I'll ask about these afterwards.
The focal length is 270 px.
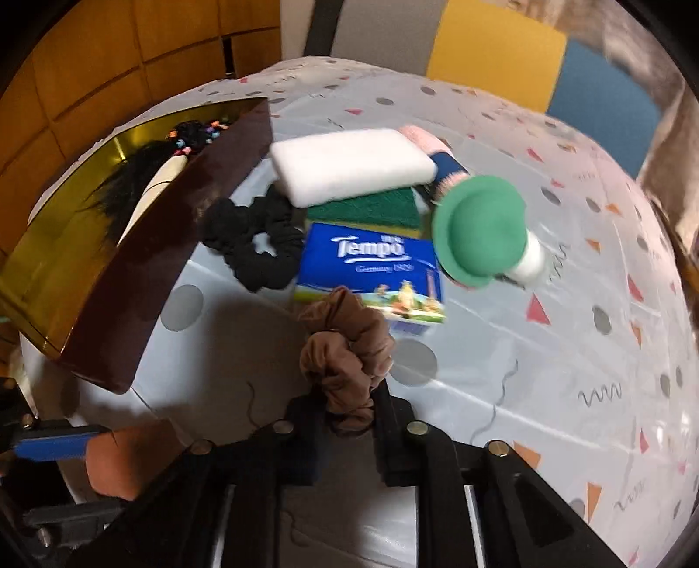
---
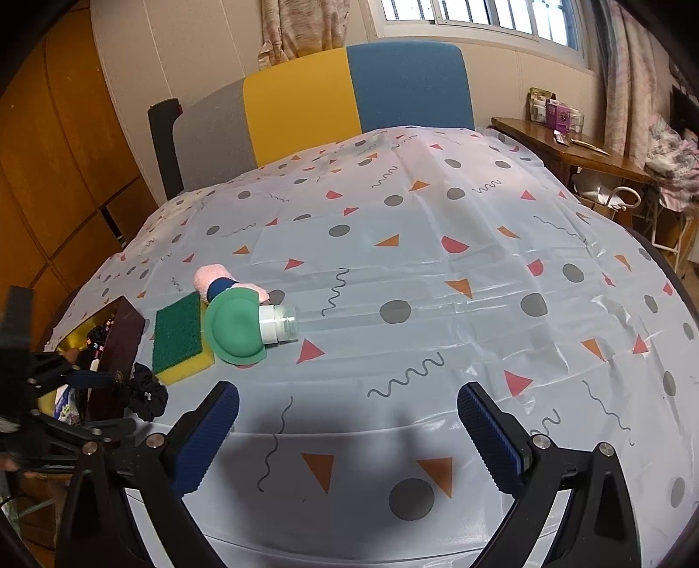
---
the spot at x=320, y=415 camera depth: 19.9 centimeters.
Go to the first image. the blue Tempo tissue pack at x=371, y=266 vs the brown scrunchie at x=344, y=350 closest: The brown scrunchie.
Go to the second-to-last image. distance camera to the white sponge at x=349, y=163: 13.8 centimeters.
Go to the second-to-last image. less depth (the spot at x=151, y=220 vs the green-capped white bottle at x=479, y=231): The spot at x=151, y=220.
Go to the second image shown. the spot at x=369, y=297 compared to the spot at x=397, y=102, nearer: The spot at x=369, y=297.
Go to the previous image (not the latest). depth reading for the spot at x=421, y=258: 13.7 centimeters.
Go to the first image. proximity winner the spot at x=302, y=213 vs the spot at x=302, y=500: The spot at x=302, y=500.
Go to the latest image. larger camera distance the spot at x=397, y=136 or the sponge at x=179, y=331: The spot at x=397, y=136.
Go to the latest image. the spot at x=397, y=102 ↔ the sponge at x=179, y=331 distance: 83.7 centimeters.
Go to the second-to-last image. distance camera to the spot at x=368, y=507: 9.7 centimeters.
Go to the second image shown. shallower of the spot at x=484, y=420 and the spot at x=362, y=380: The spot at x=484, y=420.
